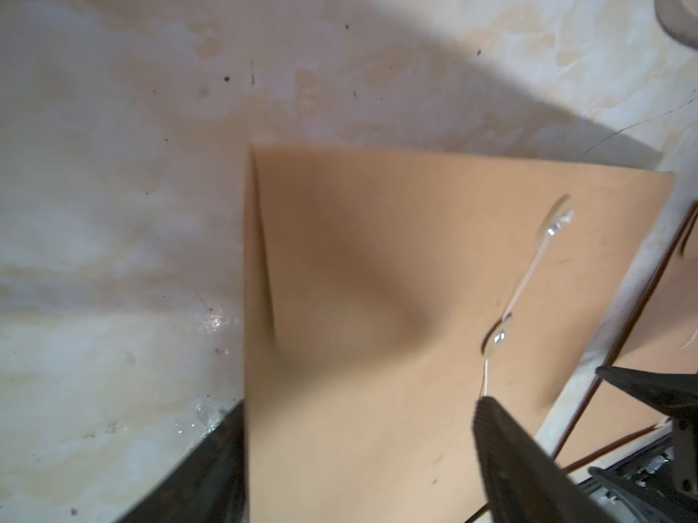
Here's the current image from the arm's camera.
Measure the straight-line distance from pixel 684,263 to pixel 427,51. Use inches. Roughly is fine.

11 inches

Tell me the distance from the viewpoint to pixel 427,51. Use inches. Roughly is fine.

3 inches

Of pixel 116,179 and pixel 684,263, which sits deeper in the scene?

pixel 684,263

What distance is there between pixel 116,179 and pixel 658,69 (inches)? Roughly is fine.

8 inches

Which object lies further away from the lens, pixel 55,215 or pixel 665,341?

pixel 665,341

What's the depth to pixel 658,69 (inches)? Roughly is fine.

5 inches

